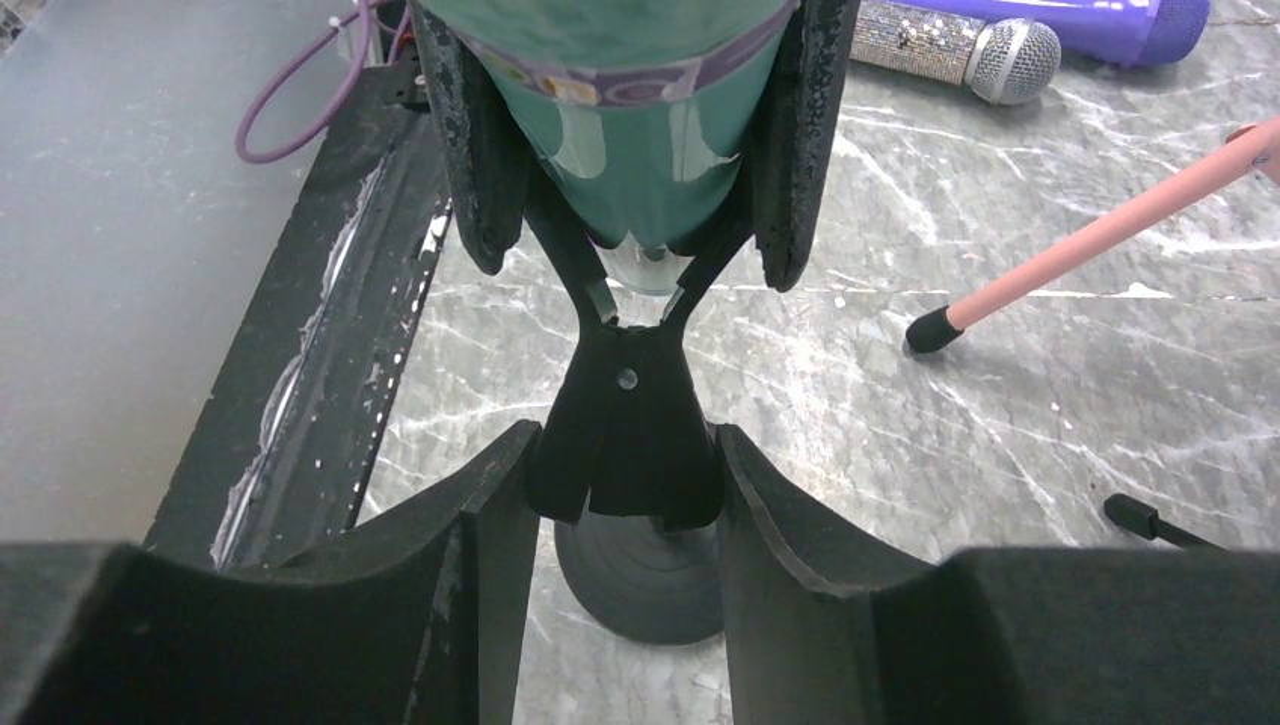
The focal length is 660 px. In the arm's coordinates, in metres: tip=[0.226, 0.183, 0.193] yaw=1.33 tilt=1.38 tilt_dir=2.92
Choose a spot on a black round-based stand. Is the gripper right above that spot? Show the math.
Black round-based stand: pixel (642, 573)
Going straight down, the gripper lands at: (626, 441)
Error right in the picture ≈ -0.023 m, ignoring height (the point only appears right of the landing spot because of the viewpoint)
Error up in the picture ≈ 0.007 m, ignoring height (the point only appears below the landing spot because of the viewpoint)
Picture right, in the arm's axes = (cos(yaw), sin(yaw)) = (cos(1.33), sin(1.33)) = (0.238, 0.971)
Picture up, in the arm's axes = (-sin(yaw), cos(yaw)) = (-0.971, 0.238)
Move = error right × picture right + error up × picture up = -0.023 × (0.238, 0.971) + 0.007 × (-0.971, 0.238) = (-0.012, -0.021) m
Goal = tip + move = (0.226, 0.183) + (-0.012, -0.021) = (0.214, 0.162) m
Distance to move = √((-0.012)² + (-0.021)²) = 0.024 m
Lined up (within 0.02 m)? 0.024 ≥ 0.02, so no
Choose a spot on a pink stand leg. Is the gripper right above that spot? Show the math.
Pink stand leg: pixel (935, 325)
Going straight down, the gripper lands at: (626, 441)
Error right in the picture ≈ 0.131 m
Error up in the picture ≈ 0.124 m
Picture right, in the arm's axes = (cos(yaw), sin(yaw)) = (cos(1.33), sin(1.33)) = (0.238, 0.971)
Picture up, in the arm's axes = (-sin(yaw), cos(yaw)) = (-0.971, 0.238)
Move = error right × picture right + error up × picture up = 0.131 × (0.238, 0.971) + 0.124 × (-0.971, 0.238) = (-0.089, 0.157) m
Goal = tip + move = (0.226, 0.183) + (-0.089, 0.157) = (0.137, 0.340) m
Distance to move = √((-0.089)² + 0.157²) = 0.180 m
Lined up (within 0.02 m)? 0.180 ≥ 0.02, so no
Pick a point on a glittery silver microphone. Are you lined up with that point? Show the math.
Glittery silver microphone: pixel (998, 59)
Going straight down, the gripper lands at: (626, 441)
Error right in the picture ≈ 0.200 m
Error up in the picture ≈ 0.298 m
Picture right, in the arm's axes = (cos(yaw), sin(yaw)) = (cos(1.33), sin(1.33)) = (0.238, 0.971)
Picture up, in the arm's axes = (-sin(yaw), cos(yaw)) = (-0.971, 0.238)
Move = error right × picture right + error up × picture up = 0.200 × (0.238, 0.971) + 0.298 × (-0.971, 0.238) = (-0.242, 0.265) m
Goal = tip + move = (0.226, 0.183) + (-0.242, 0.265) = (-0.016, 0.448) m
Distance to move = √((-0.242)² + 0.265²) = 0.359 m
Lined up (within 0.02 m)? 0.359 ≥ 0.02, so no
